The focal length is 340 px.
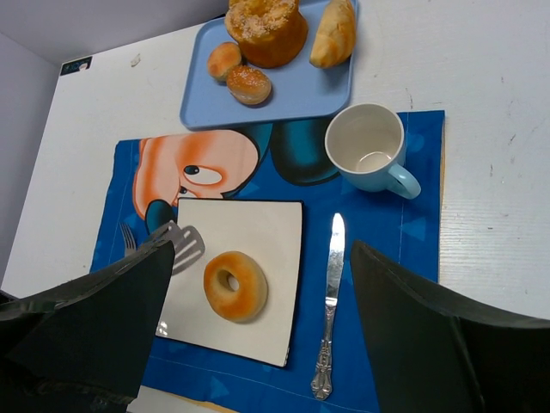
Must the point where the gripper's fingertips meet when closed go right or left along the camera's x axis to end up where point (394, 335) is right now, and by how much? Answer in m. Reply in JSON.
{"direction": "right", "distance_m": 0.040}

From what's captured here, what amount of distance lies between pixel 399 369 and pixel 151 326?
87mm

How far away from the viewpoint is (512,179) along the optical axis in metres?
0.377

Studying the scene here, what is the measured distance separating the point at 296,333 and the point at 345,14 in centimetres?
42.3

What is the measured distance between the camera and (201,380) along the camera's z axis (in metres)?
0.466

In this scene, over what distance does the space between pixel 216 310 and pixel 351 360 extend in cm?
18.2

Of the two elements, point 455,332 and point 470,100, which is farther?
point 470,100

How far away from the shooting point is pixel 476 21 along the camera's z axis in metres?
0.439

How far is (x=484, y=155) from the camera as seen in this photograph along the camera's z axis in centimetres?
39.5

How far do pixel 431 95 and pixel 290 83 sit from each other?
0.211m

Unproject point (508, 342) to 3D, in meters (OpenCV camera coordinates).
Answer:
(0.034, 0.019, 0.049)

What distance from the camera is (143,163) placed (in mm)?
623

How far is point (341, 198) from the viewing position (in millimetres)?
450

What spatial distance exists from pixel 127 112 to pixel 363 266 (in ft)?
2.257

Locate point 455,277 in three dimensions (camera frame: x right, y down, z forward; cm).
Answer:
(20.2, 7.4, 37.5)

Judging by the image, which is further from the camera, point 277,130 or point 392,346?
point 277,130

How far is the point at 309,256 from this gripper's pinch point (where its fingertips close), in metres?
0.306

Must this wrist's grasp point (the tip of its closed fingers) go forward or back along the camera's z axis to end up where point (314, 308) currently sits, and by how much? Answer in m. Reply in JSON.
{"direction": "forward", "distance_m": 0.279}

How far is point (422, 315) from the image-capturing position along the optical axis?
7.8 cm

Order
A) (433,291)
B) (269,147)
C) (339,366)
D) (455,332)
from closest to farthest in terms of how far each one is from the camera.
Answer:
(455,332) < (433,291) < (339,366) < (269,147)

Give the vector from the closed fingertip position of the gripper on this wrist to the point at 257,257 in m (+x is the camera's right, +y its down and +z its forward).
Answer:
(-0.019, 0.048, 0.321)

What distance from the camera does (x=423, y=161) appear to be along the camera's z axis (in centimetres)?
41.5

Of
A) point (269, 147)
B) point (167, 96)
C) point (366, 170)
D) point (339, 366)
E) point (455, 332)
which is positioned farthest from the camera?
point (167, 96)

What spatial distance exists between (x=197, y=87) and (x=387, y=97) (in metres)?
0.342

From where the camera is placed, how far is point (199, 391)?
46.4cm

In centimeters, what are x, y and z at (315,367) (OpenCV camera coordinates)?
(5.0, 19.1, 41.0)

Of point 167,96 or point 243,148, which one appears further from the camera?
point 167,96
